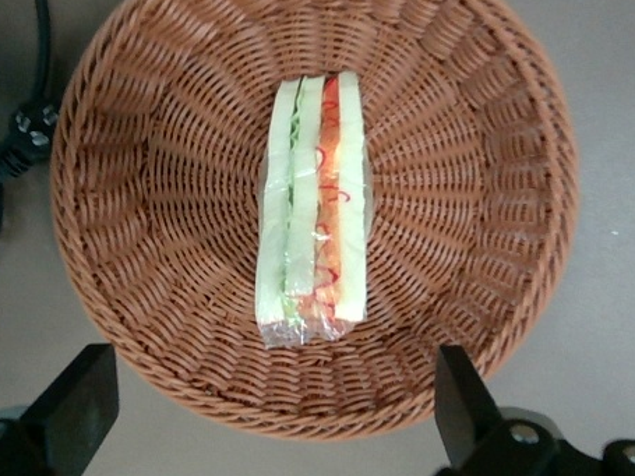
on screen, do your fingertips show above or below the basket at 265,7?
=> In the picture, the fingertips are below the basket at 265,7.
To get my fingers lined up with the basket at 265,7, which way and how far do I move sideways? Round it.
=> Lining my fingers up with the basket at 265,7 takes a sideways move of 0.02 meters to the left.
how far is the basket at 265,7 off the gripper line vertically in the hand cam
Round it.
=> To line the gripper up with the basket at 265,7 in its own frame, it must move 0.13 meters up.
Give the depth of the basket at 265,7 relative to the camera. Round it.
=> Measured from the camera, the basket at 265,7 is 0.32 meters away.
